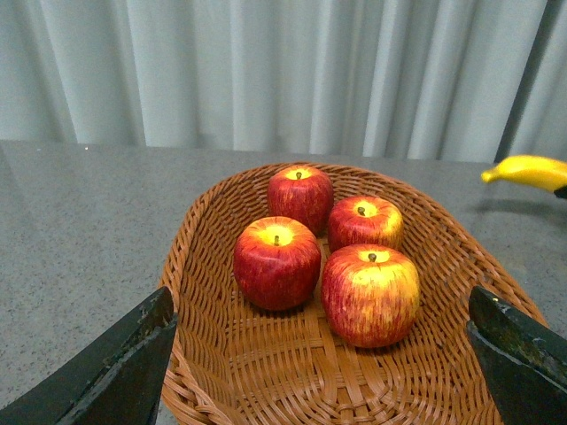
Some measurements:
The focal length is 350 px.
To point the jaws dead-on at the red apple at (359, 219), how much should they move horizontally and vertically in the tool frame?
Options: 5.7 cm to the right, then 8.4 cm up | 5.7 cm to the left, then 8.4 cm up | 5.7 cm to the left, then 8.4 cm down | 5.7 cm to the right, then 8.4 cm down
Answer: 5.7 cm to the right, then 8.4 cm down
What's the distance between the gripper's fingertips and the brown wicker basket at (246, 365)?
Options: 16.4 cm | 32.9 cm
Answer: 16.4 cm
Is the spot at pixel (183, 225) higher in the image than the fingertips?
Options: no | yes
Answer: yes
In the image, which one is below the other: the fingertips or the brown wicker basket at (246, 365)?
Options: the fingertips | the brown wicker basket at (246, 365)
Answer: the brown wicker basket at (246, 365)
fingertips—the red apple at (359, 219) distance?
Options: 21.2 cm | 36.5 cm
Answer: 21.2 cm
